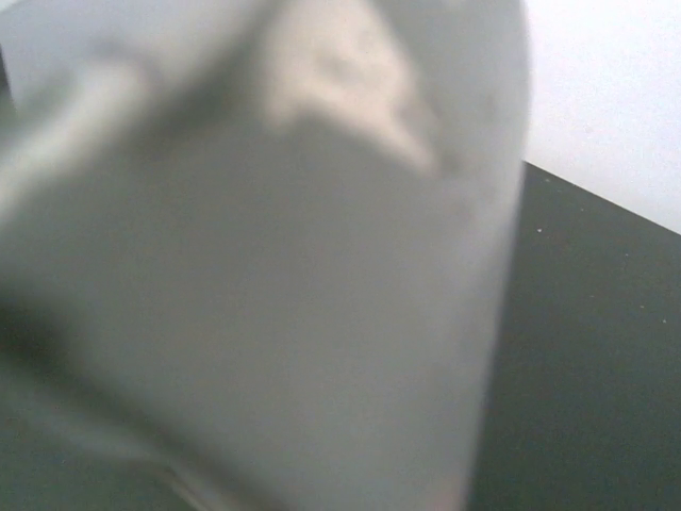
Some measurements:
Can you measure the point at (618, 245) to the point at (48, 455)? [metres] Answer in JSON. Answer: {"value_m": 0.522}
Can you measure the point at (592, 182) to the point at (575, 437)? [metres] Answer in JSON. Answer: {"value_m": 0.337}
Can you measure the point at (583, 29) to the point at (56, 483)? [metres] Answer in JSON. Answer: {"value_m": 0.602}
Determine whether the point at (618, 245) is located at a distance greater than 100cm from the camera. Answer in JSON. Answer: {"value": false}
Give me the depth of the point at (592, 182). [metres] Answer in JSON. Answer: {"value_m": 0.548}
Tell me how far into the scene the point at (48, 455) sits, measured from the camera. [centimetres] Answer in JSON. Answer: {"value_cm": 28.9}
